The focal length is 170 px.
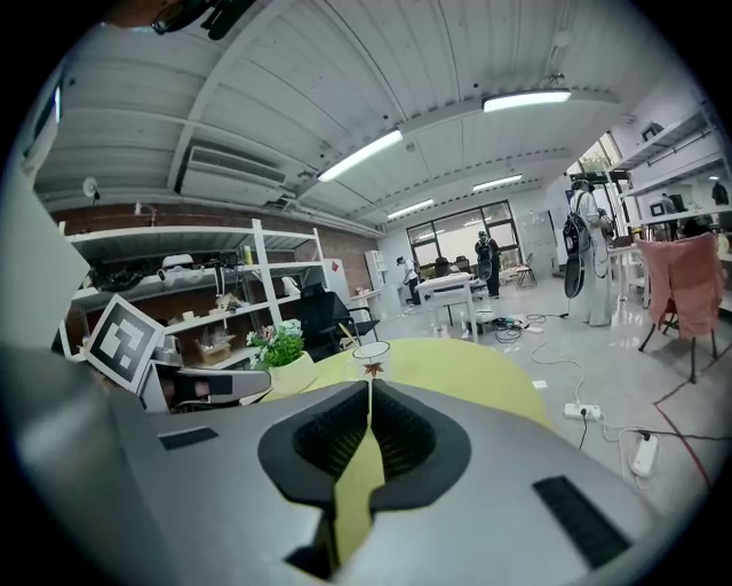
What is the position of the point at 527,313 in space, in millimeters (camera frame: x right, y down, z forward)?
(2520, 303, 2191)

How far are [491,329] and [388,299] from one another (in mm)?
3265

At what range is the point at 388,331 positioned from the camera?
11.617 feet

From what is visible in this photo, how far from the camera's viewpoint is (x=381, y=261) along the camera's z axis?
5880 mm

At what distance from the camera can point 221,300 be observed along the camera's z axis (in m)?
1.46

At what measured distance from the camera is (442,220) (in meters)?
4.86

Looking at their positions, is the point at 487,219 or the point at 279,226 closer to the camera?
the point at 279,226

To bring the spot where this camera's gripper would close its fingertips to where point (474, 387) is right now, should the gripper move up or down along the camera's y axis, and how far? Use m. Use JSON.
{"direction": "down", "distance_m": 0.150}

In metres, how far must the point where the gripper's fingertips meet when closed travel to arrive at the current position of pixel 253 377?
0.14

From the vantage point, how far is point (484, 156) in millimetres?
2754

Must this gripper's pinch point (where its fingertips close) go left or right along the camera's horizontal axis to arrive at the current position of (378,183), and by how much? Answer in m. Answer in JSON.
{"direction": "right", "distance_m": 0.193}

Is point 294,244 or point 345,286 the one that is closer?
point 294,244

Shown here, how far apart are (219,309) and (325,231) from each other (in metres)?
3.20

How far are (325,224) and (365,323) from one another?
2.73m

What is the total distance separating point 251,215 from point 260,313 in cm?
169.1

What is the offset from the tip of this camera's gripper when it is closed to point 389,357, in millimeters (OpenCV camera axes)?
(49, 84, 252)

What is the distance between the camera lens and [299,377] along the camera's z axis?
1.358 ft

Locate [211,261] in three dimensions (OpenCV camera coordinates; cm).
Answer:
(-166.2, -34.1, 142.7)

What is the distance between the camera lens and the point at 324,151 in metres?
2.17

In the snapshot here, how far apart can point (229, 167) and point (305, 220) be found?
1868 millimetres

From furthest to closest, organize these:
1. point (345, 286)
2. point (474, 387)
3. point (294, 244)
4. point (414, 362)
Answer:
point (345, 286)
point (294, 244)
point (414, 362)
point (474, 387)

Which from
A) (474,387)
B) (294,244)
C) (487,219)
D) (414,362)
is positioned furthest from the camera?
(487,219)

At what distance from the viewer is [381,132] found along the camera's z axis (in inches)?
78.98

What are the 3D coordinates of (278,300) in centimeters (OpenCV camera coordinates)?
(-115.2, 8.1, 204.1)

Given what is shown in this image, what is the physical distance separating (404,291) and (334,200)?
11.958 feet

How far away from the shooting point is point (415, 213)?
511.3 centimetres
